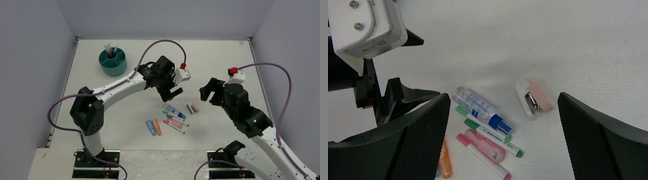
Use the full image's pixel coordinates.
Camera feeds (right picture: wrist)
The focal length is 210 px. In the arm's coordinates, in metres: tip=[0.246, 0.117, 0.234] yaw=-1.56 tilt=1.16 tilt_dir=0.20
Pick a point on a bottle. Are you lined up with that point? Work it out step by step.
Bottle: pixel (480, 107)
Going straight down, the gripper lands at: (558, 109)
Gap right in the picture ≈ -0.131 m
Gap up in the picture ≈ 0.003 m
Picture right, in the arm's axes = (cos(yaw), sin(yaw)) = (cos(-1.56), sin(-1.56)) = (0.011, -1.000)
Picture up, in the arm's axes = (-sin(yaw), cos(yaw)) = (1.000, 0.011)
Move = gap right × picture right + gap up × picture up = -0.131 × (0.011, -1.000) + 0.003 × (1.000, 0.011) = (0.002, 0.131) m
Target = tip + move = (0.246, 0.117) + (0.002, 0.131) = (0.248, 0.248) m
Length of the move = √(0.002² + 0.131²) = 0.131 m
Lined up (within 0.02 m)? 0.131 ≥ 0.02, so no
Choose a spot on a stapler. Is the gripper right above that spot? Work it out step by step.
Stapler: pixel (534, 97)
Going straight down, the gripper lands at: (558, 109)
Gap right in the picture ≈ -0.034 m
Gap up in the picture ≈ 0.019 m
Picture right, in the arm's axes = (cos(yaw), sin(yaw)) = (cos(-1.56), sin(-1.56)) = (0.011, -1.000)
Picture up, in the arm's axes = (-sin(yaw), cos(yaw)) = (1.000, 0.011)
Move = gap right × picture right + gap up × picture up = -0.034 × (0.011, -1.000) + 0.019 × (1.000, 0.011) = (0.019, 0.034) m
Target = tip + move = (0.246, 0.117) + (0.019, 0.034) = (0.265, 0.151) m
Length of the move = √(0.019² + 0.034²) = 0.039 m
Lined up (within 0.02 m)? 0.039 ≥ 0.02, so no
